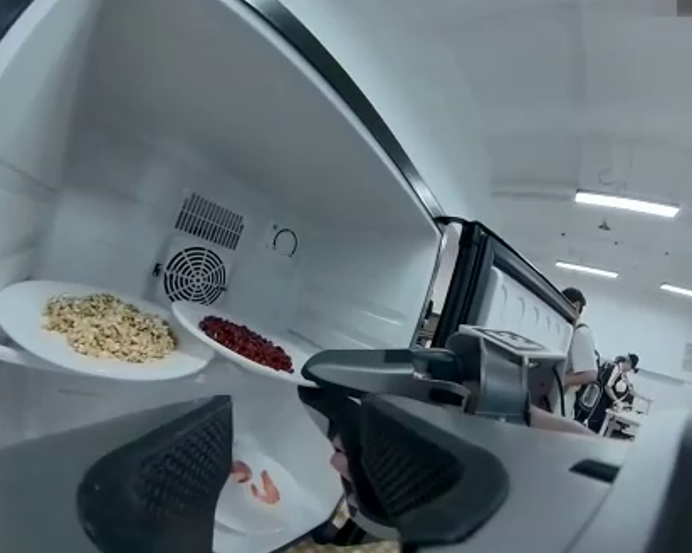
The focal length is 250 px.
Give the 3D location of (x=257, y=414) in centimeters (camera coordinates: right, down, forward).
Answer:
(-14.4, 24.1, 39.0)

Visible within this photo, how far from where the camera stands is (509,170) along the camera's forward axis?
337.5 cm

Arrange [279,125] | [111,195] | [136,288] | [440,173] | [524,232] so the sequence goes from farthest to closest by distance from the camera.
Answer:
[524,232] → [440,173] → [136,288] → [111,195] → [279,125]

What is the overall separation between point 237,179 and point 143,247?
0.460ft

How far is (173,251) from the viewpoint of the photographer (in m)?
0.25

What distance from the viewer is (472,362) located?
0.16m

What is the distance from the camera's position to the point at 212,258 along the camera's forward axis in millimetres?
288

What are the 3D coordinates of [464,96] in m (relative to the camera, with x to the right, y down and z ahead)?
(1.405, -1.983, 2.451)

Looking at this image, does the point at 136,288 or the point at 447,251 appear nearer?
the point at 136,288

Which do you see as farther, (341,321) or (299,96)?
(341,321)

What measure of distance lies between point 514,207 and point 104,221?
16.513 feet

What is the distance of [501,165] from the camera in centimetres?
333.3

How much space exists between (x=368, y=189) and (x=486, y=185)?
4017 millimetres

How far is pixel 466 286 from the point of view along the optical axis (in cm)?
29.5

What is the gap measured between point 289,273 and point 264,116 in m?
0.27

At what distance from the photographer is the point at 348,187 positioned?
23.9 cm

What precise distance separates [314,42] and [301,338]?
364mm

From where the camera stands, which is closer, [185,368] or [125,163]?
[185,368]

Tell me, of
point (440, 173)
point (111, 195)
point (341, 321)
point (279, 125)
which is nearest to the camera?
point (279, 125)

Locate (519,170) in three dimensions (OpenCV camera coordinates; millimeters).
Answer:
(2568, -1488, 3290)

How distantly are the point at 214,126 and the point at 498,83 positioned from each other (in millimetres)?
3303

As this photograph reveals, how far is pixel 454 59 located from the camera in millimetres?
2082

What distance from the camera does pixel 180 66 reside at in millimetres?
104
